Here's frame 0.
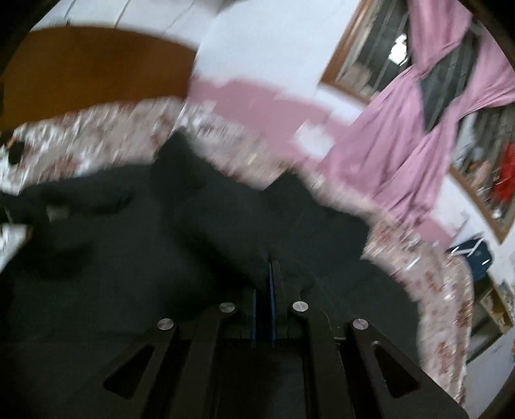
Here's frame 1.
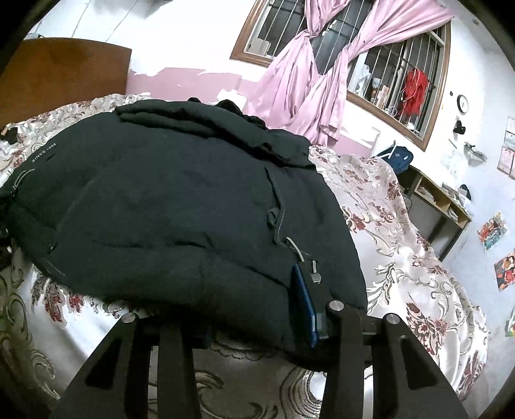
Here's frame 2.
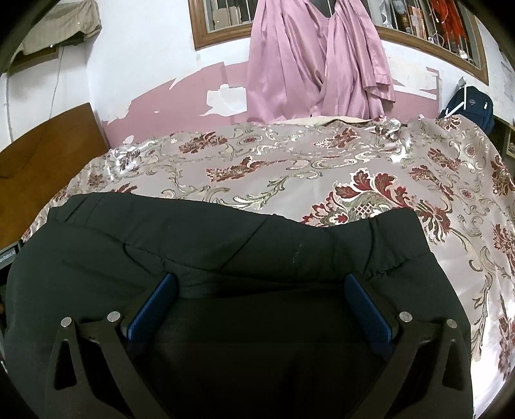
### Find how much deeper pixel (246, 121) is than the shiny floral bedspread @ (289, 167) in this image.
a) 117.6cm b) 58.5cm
b

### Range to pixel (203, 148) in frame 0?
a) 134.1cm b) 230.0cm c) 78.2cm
c

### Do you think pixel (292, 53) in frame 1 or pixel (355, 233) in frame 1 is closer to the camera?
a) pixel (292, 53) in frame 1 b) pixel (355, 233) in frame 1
b

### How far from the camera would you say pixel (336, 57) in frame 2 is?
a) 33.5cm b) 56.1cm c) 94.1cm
b

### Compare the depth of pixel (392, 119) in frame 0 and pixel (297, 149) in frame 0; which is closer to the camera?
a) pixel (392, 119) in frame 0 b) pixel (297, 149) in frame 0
a

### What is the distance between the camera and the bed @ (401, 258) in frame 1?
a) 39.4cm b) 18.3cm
a

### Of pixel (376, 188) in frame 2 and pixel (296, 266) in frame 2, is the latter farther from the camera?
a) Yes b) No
b

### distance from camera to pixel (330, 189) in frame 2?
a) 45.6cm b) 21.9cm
b

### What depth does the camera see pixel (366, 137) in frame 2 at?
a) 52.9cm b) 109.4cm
a

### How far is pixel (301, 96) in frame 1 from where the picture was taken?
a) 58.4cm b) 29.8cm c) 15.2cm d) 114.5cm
d

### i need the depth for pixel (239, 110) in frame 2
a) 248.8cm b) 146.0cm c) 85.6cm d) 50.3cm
c

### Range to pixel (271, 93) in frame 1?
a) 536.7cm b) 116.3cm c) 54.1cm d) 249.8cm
b

